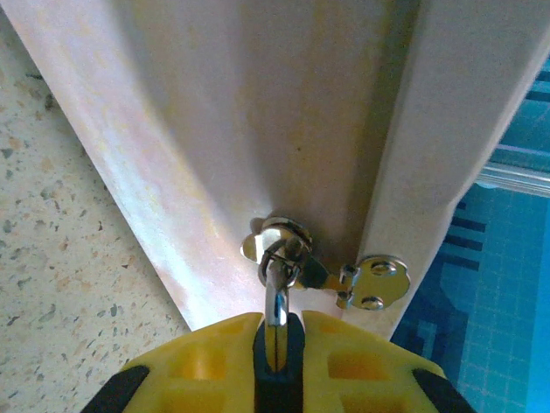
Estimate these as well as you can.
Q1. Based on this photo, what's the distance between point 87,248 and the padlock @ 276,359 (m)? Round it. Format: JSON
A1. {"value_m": 0.07}

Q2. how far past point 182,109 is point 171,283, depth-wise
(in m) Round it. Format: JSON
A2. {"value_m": 0.07}

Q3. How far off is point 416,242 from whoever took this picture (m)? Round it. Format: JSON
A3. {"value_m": 0.06}

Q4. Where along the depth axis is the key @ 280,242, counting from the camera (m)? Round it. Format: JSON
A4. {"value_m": 0.08}

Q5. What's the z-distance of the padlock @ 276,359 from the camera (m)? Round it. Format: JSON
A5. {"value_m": 0.07}

